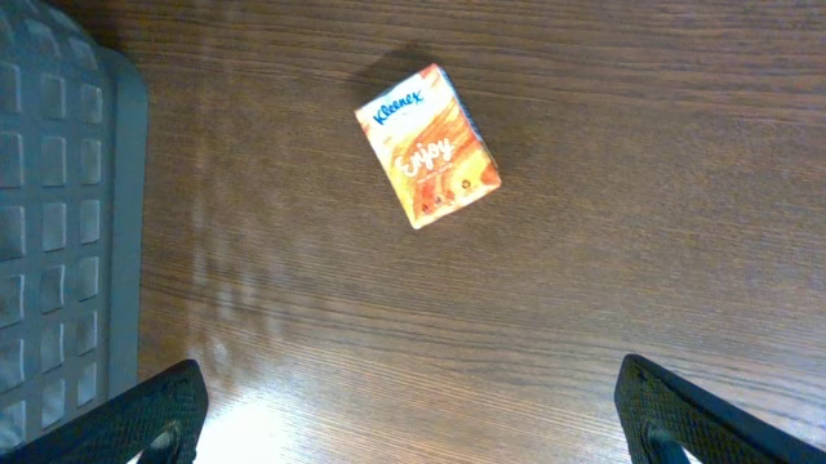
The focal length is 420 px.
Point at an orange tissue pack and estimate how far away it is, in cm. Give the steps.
Pixel: (429, 146)
Opposite edges: (396, 84), (460, 207)
Size in the image = sqrt((460 - 396)**2 + (207 - 84)**2) = 139 px
Real size ~ 7.4 cm
Depth = focal length * real size / size in the image = 420 * 7.4 / 139 = 22.4 cm
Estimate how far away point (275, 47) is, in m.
0.266
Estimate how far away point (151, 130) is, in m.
0.296
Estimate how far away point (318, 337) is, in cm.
28.5
